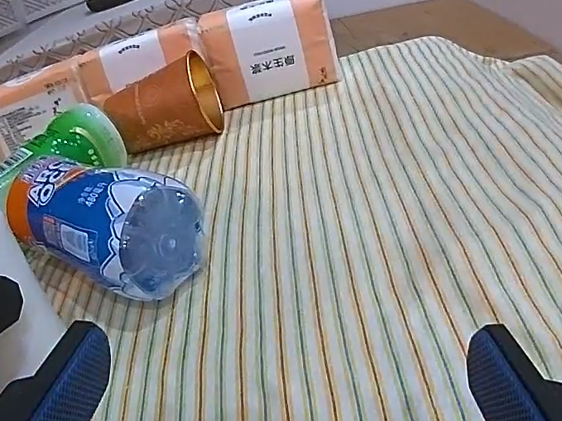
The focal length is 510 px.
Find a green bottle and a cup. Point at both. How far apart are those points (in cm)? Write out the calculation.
Green bottle: pixel (79, 135), depth ≈ 34.8 cm
Cup: pixel (175, 105), depth ≈ 38.2 cm
Offset across the image ≈ 7.0 cm
Depth offset = 38.2 - 34.8 = 3.4 cm
Straight-line distance = √(offset across the image² + depth offset²) = √(7.0² + 3.4²) = 7.8 cm
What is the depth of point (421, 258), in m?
0.243
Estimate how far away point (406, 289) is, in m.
0.230
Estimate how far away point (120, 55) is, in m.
0.422
